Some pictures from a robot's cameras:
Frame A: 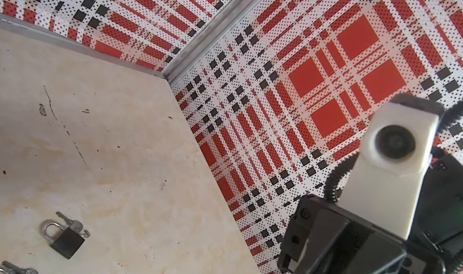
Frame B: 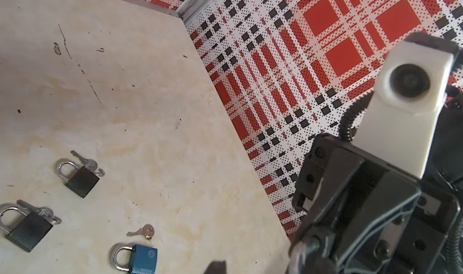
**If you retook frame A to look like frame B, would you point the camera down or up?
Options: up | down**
down

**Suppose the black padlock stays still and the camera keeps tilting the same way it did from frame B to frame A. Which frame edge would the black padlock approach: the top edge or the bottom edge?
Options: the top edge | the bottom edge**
the bottom edge

